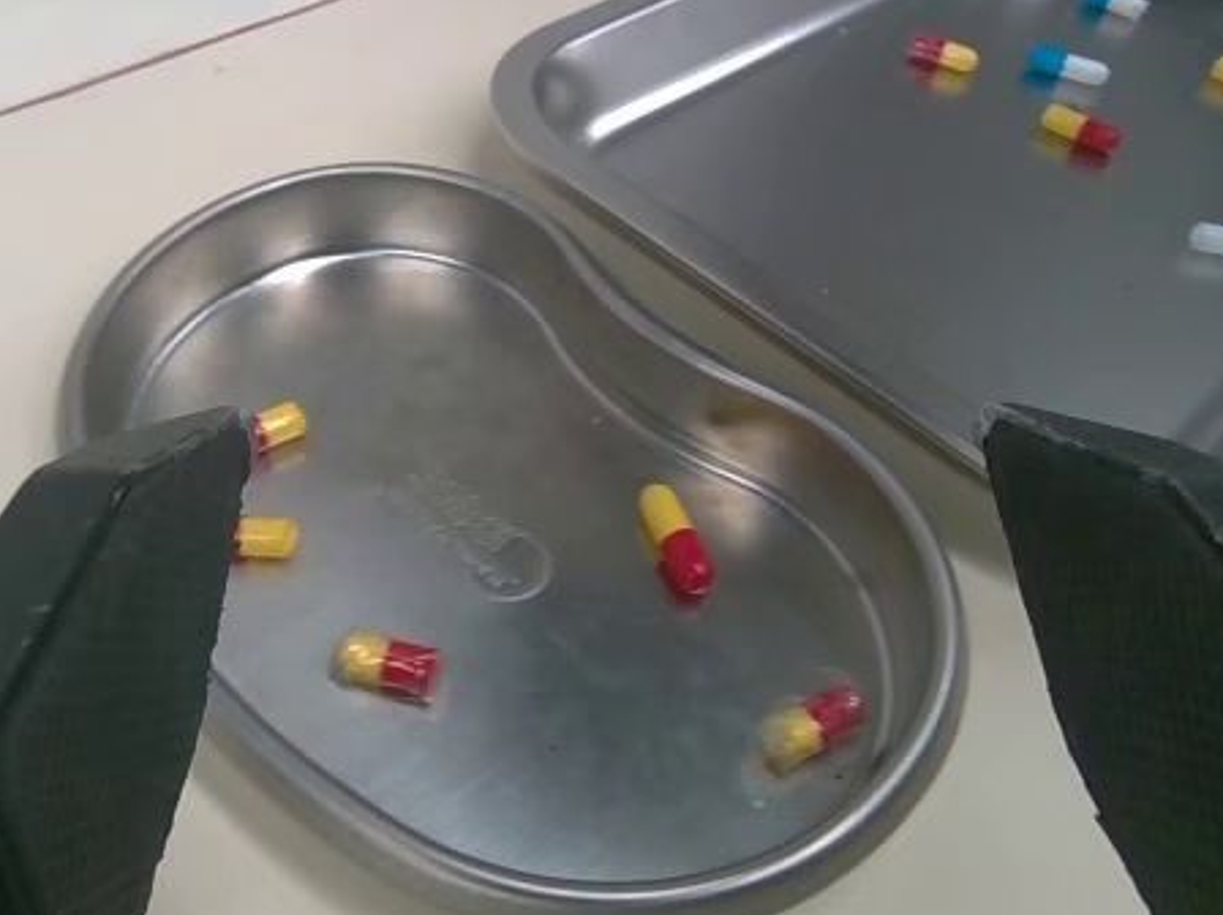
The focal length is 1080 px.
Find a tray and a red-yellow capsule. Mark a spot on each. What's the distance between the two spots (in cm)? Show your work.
Tray: pixel (581, 785), depth ≈ 16.8 cm
Red-yellow capsule: pixel (682, 562), depth ≈ 19.4 cm
Gap across the image ≈ 3.6 cm
Depth gap = 19.4 - 16.8 = 2.6 cm
Total distance = √(gap across the image² + depth gap²) = √(3.6² + 2.6²) = 4.4 cm
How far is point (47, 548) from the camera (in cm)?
7.0
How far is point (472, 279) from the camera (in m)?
0.247
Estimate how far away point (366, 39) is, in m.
0.330
